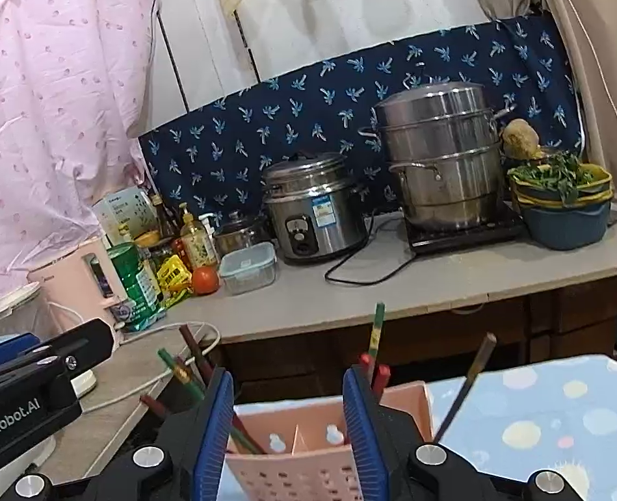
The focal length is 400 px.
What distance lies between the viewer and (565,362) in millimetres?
472

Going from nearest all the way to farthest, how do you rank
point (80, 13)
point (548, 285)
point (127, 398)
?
point (127, 398) < point (548, 285) < point (80, 13)

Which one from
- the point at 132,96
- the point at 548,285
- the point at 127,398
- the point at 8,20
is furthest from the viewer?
the point at 132,96

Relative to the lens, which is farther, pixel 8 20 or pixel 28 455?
pixel 8 20

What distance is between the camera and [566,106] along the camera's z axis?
0.934m

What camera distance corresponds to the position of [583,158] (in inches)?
37.60

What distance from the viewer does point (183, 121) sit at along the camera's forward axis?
127.4 centimetres

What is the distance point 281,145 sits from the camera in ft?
4.103

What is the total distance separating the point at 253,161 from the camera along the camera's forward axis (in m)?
1.295

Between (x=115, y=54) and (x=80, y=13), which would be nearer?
(x=80, y=13)

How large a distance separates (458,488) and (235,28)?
57.48 inches

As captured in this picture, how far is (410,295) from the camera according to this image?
747 mm

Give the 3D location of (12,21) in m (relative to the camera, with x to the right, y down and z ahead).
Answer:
(-0.839, -0.696, 0.791)

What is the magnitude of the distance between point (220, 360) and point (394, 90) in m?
0.908

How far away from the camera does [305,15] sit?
3.904ft

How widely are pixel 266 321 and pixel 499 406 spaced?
0.500 metres

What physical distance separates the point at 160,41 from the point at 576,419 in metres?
1.587

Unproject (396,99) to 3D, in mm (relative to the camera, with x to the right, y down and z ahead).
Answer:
(196, -334, 833)

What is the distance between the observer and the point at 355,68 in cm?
111.9

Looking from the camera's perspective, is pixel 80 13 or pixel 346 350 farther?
pixel 80 13

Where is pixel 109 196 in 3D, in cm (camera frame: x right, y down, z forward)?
(-63.8, -18.4, 118.6)

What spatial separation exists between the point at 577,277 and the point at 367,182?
0.755 m

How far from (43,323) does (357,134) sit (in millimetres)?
996
